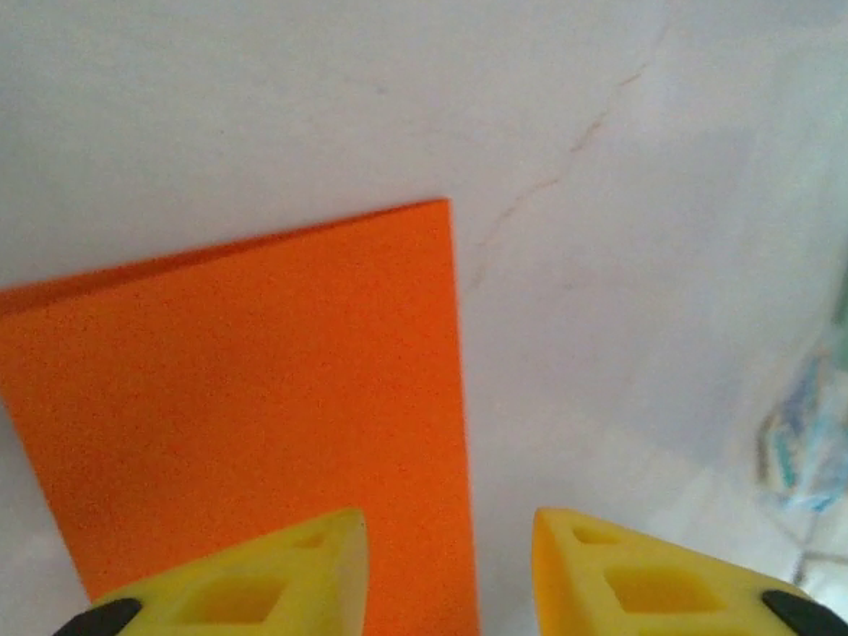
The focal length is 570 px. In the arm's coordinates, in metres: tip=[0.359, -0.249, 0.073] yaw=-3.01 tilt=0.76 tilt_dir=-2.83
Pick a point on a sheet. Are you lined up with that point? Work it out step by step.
Sheet: pixel (253, 415)
Spot straight below the gripper: (290, 424)
Gap right in the image ≈ -0.008 m
Gap up in the image ≈ 0.005 m
Image right, in the arm's axes = (cos(yaw), sin(yaw)) = (cos(-3.01), sin(-3.01)) = (-0.991, -0.131)
Image up, in the arm's axes = (-sin(yaw), cos(yaw)) = (0.131, -0.991)
Move = gap right × image right + gap up × image up = -0.008 × (-0.991, -0.131) + 0.005 × (0.131, -0.991) = (0.009, -0.004) m
Target = tip + move = (0.359, -0.249) + (0.009, -0.004) = (0.368, -0.253) m
Length of the move = √(0.009² + (-0.004)²) = 0.010 m
Lined up (within 0.02 m)? 0.010 < 0.02, so yes
